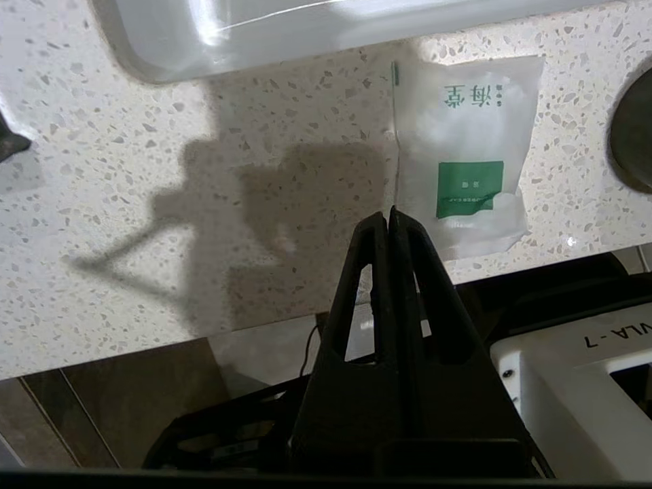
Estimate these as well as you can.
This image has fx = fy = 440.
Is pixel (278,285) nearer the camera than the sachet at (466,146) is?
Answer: no
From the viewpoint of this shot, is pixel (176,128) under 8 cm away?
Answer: no
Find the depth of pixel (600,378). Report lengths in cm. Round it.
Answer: about 31 cm
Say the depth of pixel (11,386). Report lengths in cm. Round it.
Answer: about 56 cm
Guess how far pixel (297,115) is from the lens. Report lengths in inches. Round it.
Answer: about 8 in
